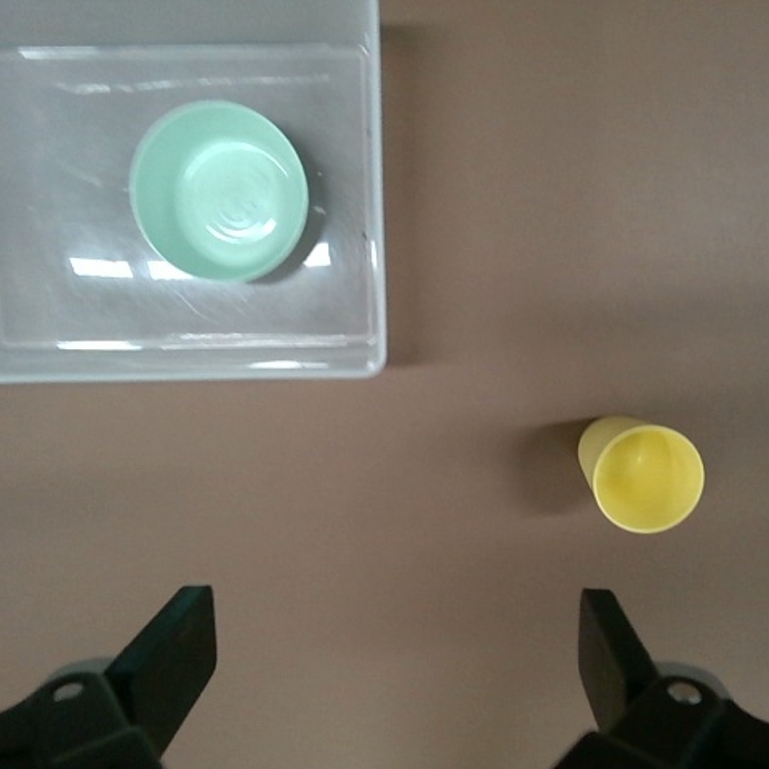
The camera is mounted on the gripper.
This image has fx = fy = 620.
Q1. Seen from the camera, would moving leftward make the gripper's sideways miss of the yellow cup at (643,468) worse?
A1. yes

Q2. Taking rightward in the camera view as positive, is the sideways position of the yellow cup at (643,468) minus that of the gripper positive or negative?
A2. positive

